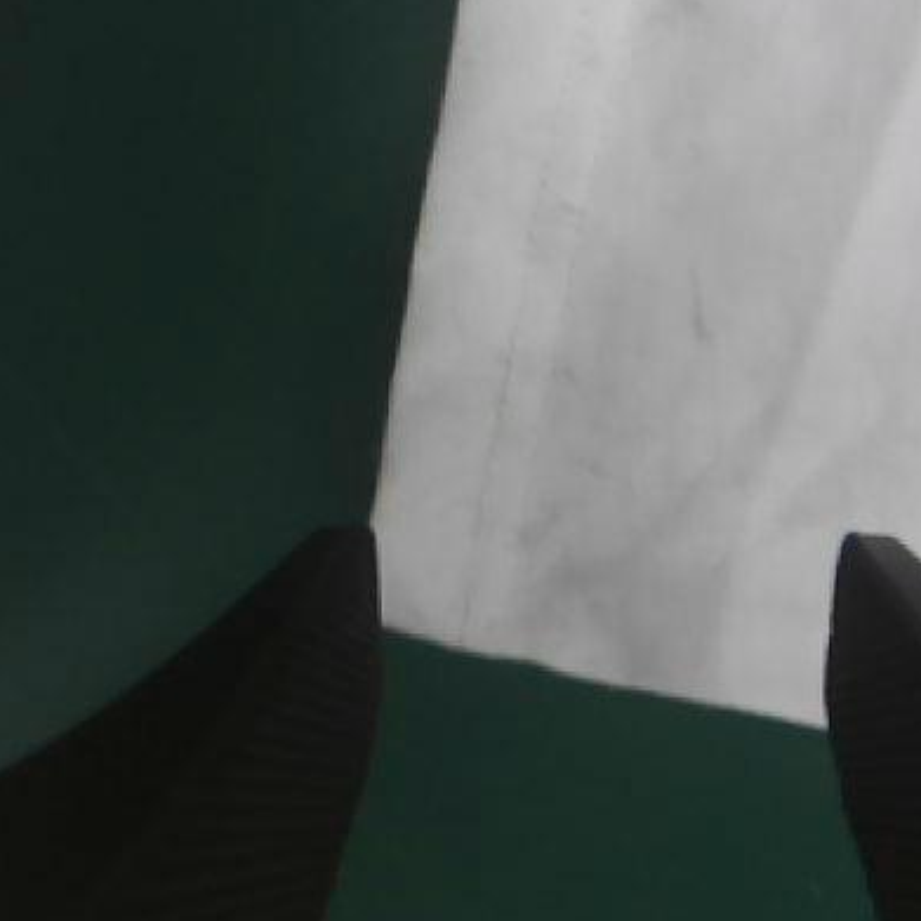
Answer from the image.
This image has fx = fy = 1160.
Operator: Gripper needs to face the fabric near (884, 187). What's the shift across and up/down in meters?
Robot: 0.033 to the right; 0.038 up
Operator: Camera distance of the fabric near (884, 187) in meters? Number only.
Robot: 0.137
